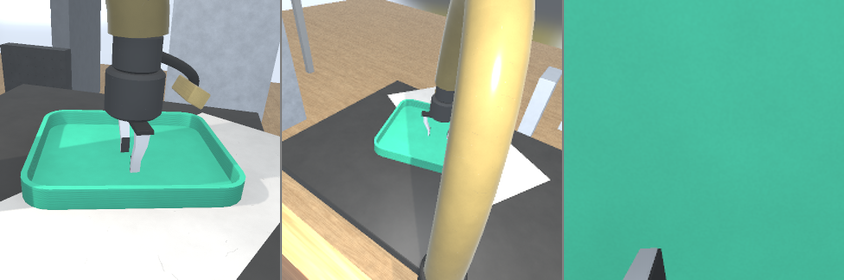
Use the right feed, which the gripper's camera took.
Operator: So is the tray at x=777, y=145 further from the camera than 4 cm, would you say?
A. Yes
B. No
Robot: A. Yes
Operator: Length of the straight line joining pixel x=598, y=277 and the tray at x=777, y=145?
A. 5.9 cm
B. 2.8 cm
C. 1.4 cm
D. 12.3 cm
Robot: A. 5.9 cm
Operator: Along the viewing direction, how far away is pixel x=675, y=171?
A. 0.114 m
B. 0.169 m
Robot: A. 0.114 m
